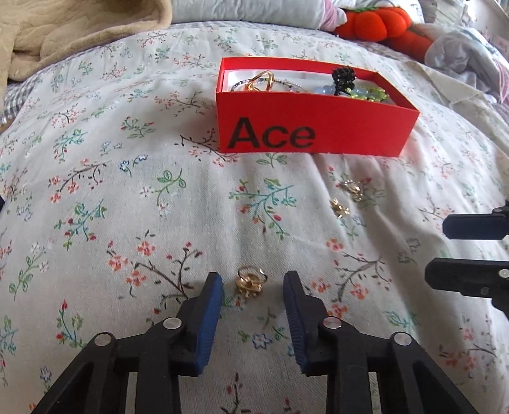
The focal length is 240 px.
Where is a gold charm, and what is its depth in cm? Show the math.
Position in the image: (250, 281)
Endpoints: (236, 279), (262, 284)
Span in pixels = √((262 − 236)² + (284 − 279)²) = 26 px
Actual span ≈ 1.4 cm
Depth = focal length × actual span ÷ span in pixels = 240 × 1.4 ÷ 26 = 12.9 cm
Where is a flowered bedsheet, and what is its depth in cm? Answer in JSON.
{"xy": [124, 204], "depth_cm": 14.4}
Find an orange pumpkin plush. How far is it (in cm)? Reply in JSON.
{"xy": [366, 29], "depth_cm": 57.7}
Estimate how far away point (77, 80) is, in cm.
33.0
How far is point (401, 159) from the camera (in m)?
0.201
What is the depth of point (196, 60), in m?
0.363
